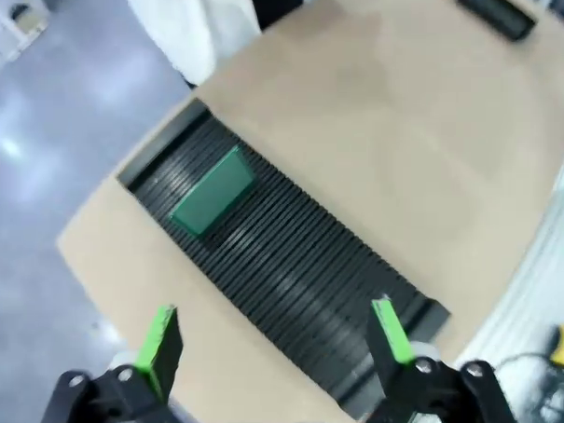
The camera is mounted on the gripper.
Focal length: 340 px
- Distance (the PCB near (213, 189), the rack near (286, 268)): 14 centimetres.
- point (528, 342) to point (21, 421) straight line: 217 centimetres.
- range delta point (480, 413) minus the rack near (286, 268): -36 centimetres.
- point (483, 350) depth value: 52 centimetres.
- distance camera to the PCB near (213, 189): 43 centimetres.
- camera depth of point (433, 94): 52 centimetres.
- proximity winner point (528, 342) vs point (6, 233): Point (528, 342).
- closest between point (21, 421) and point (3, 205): Point (21, 421).
